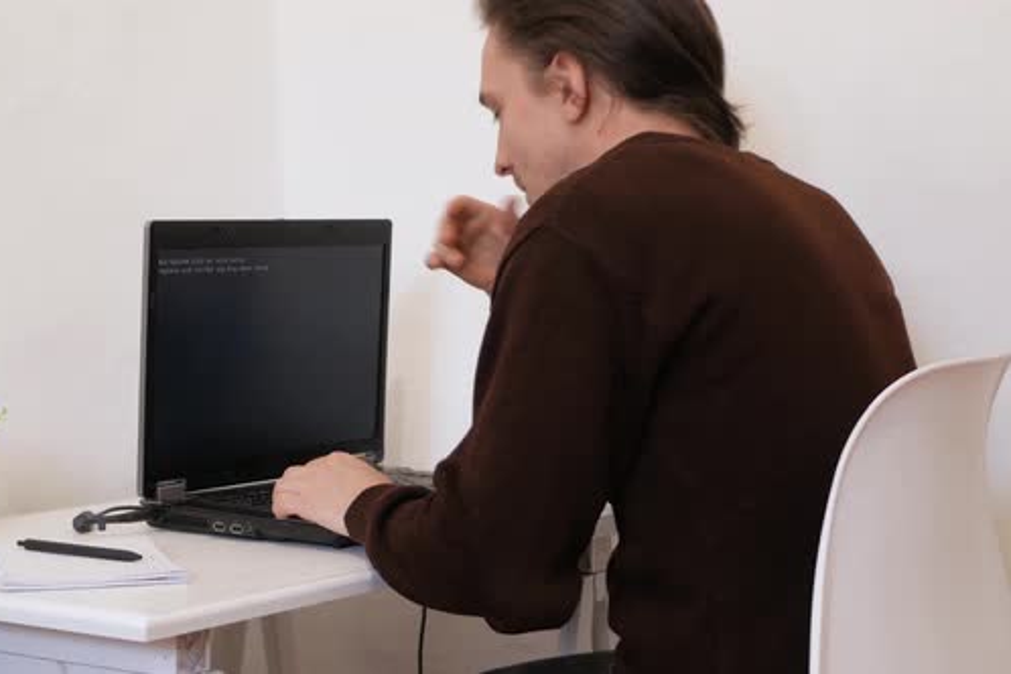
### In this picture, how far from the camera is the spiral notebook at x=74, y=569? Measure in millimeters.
It's roughly 2201 millimeters from the lens.

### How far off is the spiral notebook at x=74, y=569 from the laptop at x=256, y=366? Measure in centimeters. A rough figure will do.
Close to 46 centimeters.

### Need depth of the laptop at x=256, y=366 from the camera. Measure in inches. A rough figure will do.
102 inches.

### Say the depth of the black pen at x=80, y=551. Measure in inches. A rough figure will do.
About 90 inches from the camera.

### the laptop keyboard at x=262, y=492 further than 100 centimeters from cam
yes

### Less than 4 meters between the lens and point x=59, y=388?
yes

